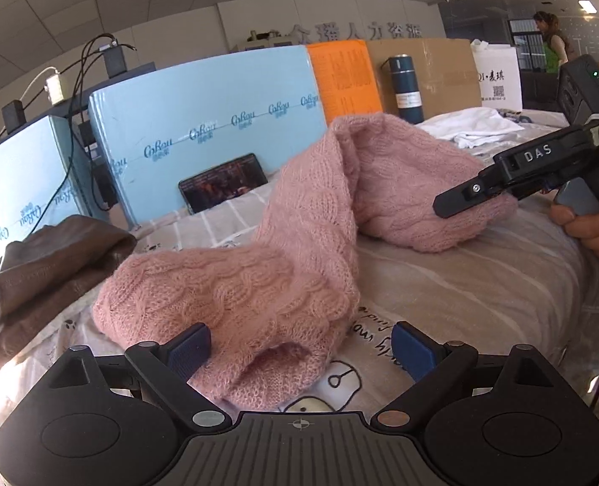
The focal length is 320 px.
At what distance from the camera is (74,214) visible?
413mm

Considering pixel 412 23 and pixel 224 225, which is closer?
pixel 224 225

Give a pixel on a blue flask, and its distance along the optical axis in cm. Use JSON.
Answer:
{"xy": [405, 86], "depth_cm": 72.3}

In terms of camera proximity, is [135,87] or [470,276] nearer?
[470,276]

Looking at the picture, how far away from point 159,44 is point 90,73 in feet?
3.265

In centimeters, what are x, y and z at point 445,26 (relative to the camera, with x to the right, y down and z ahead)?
(304.4, -458.7, 494.8)

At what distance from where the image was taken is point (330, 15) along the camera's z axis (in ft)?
13.393

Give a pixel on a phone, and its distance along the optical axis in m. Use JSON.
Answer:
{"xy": [223, 181], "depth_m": 0.561}

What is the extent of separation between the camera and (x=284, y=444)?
5.2 cm

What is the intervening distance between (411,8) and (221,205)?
6511mm

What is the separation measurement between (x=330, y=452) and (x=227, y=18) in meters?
4.808

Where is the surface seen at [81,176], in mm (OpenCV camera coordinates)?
(-410, -128, 482)

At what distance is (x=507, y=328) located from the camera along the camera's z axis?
14.6cm

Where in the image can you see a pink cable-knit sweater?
[301, 230]

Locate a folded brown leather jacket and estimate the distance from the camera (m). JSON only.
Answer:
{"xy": [44, 268], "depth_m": 0.259}

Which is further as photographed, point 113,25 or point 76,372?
point 113,25

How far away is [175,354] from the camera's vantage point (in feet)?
0.342

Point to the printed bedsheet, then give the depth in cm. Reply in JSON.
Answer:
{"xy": [470, 280], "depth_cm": 19.1}

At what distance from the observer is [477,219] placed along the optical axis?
207 millimetres

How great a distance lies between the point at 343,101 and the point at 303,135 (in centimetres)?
18.8

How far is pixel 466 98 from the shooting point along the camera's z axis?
33.78 inches

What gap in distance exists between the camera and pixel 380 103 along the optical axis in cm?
78.9
